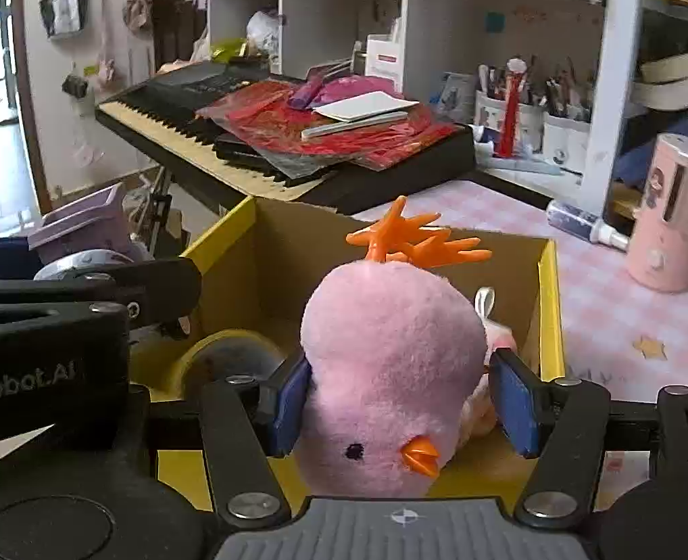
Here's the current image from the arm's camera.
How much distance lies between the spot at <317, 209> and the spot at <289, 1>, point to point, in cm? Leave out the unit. 88.6
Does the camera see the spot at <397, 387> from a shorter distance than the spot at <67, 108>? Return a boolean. true
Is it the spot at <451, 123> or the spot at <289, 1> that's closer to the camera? spot at <451, 123>
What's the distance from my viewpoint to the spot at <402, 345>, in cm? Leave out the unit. 11.5
